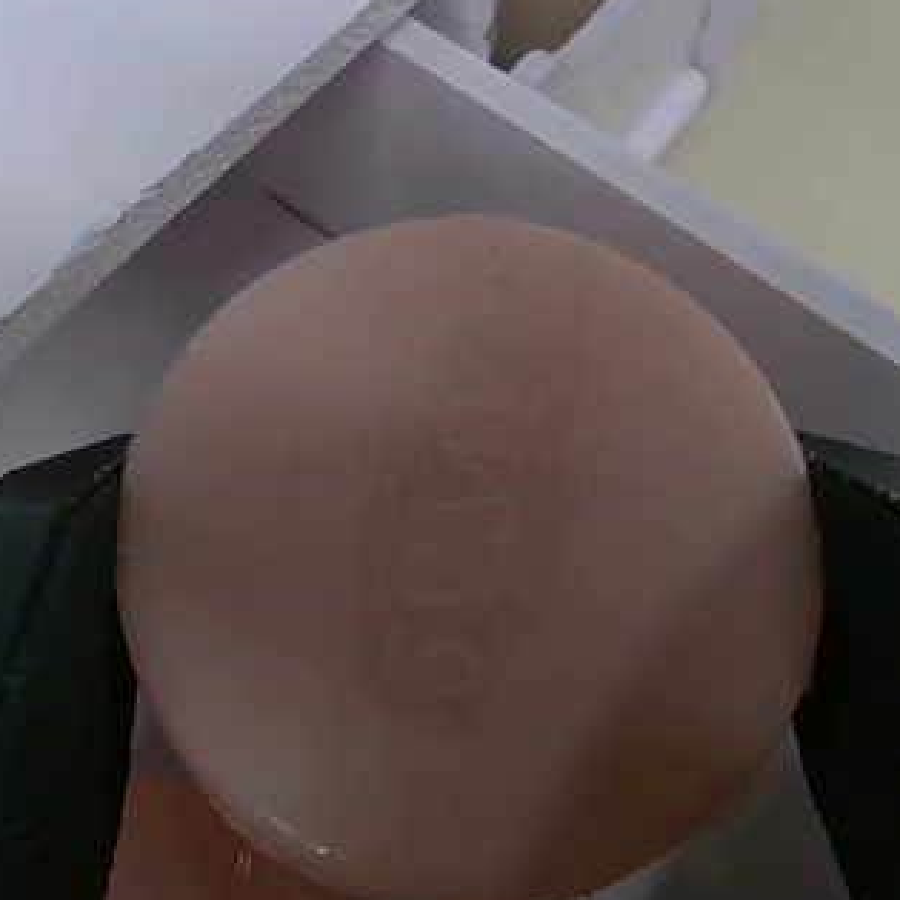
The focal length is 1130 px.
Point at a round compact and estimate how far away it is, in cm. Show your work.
Pixel: (470, 561)
Edges: (134, 648), (807, 480)
Apparent size = √((807 - 134)² + (648 - 480)²) = 694 px
Physical size ≈ 5.0 cm
Depth = focal length × physical size / apparent size = 1130 × 5.0 / 694 = 8.1 cm
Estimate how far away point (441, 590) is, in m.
0.076
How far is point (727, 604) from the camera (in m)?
0.077
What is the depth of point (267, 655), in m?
0.075
